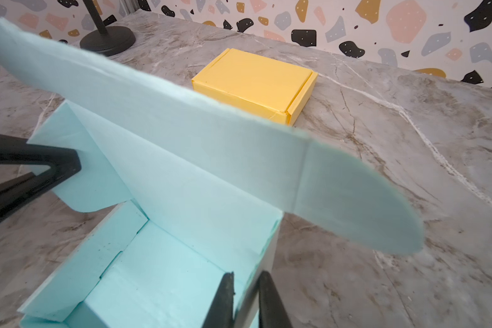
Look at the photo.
Query: L/R offset to the yellow box at column 266, row 86 from the tips? Use a full sentence.
Result: Laterally, the yellow box at column 266, row 86 lies away from the gripper tips by 3.1 cm to the right.
Query: How far must you still advance to be level with the yellow box at column 266, row 86? Use a full sentence.
Result: Ignoring sideways offset, the yellow box at column 266, row 86 is ahead of the fingertips along the tool axis by 23.9 cm.
Query: Seen from my wrist camera, is the yellow box at column 266, row 86 above or below my line, and how far? Use a full sentence.
Result: For the arm to point straight at the yellow box at column 266, row 86, its up/down shift in the gripper's own frame is 4.3 cm up.
